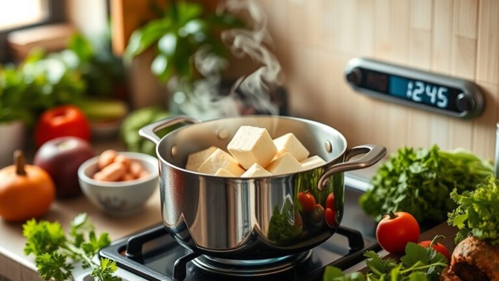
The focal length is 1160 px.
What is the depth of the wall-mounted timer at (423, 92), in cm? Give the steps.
Opposite edges: (344, 72), (485, 103)
Actual size: about 19.8 cm
Size in the image = sqrt((485 - 344)^2 + (103 - 72)^2) = 144 px
Depth = focal length * actual size / size in the image = 1160 * 19.8 / 144 = 159.5 cm
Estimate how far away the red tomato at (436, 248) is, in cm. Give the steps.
Opposite edges: (419, 242), (450, 260)
Actual size: about 4.0 cm
Size in the image = sqrt((450 - 419)^2 + (260 - 242)^2) = 36 px
Depth = focal length * actual size / size in the image = 1160 * 4.0 / 36 = 128.9 cm
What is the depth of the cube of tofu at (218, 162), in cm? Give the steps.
Opposite edges: (197, 170), (244, 170)
Actual size: about 5.5 cm
Size in the image = 244 - 197 = 47 px
Depth = focal length * actual size / size in the image = 1160 * 5.5 / 47 = 135.7 cm
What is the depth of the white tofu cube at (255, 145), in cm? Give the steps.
Opposite edges: (227, 148), (276, 148)
Actual size: about 5.7 cm
Size in the image = 276 - 227 = 49 px
Depth = focal length * actual size / size in the image = 1160 * 5.7 / 49 = 134.9 cm
